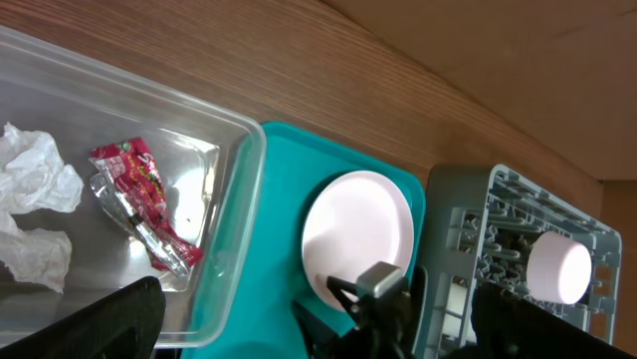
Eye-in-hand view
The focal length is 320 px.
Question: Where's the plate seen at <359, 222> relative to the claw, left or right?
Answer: right

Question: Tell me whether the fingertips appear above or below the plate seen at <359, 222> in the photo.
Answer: below

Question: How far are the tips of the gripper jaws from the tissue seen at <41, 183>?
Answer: approx. 28.4 cm

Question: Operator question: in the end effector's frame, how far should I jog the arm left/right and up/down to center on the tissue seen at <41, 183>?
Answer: left 22.8 cm / down 4.6 cm

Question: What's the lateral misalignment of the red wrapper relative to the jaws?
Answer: left 17.3 cm

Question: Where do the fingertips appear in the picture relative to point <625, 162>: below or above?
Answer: below

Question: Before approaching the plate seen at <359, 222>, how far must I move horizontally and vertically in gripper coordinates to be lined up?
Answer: right 5.7 cm / down 18.4 cm

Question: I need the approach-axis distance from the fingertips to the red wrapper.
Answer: approx. 19.1 cm

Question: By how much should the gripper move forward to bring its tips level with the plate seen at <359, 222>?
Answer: approx. 31.6 cm

